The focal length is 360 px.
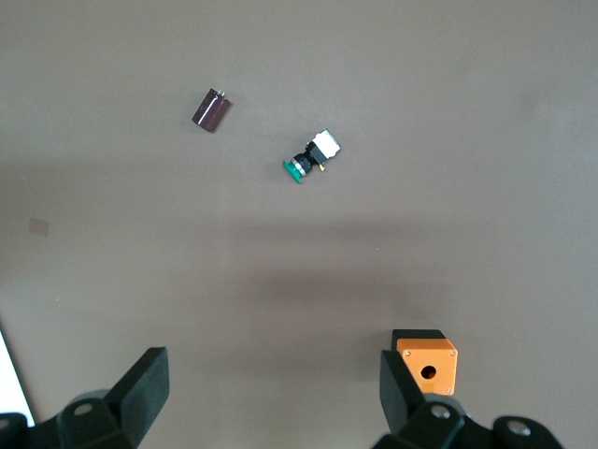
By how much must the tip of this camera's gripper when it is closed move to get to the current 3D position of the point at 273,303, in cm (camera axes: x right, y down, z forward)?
(-3.3, 6.0, 39.6)

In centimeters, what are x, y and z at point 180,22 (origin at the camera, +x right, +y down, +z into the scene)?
(-16.5, -27.7, 49.0)

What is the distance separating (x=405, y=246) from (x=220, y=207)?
283 millimetres

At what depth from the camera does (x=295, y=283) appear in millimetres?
554

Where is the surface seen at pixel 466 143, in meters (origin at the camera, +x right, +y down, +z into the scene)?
(0.236, -0.118, 0.514)

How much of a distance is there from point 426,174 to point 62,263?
22.27 inches

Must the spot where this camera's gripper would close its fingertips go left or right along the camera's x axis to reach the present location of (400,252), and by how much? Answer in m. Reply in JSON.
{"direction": "right", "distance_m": 0.160}

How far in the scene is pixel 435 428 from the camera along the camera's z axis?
0.321ft

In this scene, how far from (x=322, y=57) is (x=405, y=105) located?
0.433ft

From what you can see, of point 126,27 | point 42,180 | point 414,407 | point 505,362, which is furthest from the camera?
point 505,362

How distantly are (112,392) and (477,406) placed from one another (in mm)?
635

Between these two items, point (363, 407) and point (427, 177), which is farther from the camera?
point (363, 407)

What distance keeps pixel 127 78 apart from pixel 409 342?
55.3 centimetres

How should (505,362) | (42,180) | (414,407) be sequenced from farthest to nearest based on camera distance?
(505,362) → (42,180) → (414,407)

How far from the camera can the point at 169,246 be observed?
0.55 m

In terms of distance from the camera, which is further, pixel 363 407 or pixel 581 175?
pixel 363 407

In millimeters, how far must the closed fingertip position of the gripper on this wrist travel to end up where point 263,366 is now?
449

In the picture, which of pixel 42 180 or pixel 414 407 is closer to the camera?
pixel 414 407

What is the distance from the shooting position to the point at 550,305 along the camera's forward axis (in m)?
0.56

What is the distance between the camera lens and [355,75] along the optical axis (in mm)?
499

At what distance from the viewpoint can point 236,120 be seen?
0.51 metres

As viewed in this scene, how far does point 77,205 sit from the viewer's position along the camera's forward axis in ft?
1.76

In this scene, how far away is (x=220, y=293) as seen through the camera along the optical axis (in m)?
0.56

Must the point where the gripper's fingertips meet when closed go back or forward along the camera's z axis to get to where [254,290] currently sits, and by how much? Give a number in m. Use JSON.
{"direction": "forward", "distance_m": 0.393}

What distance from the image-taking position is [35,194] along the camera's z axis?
53.3cm

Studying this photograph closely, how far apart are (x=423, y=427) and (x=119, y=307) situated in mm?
568

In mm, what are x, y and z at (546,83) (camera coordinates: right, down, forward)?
(341, -198, 499)
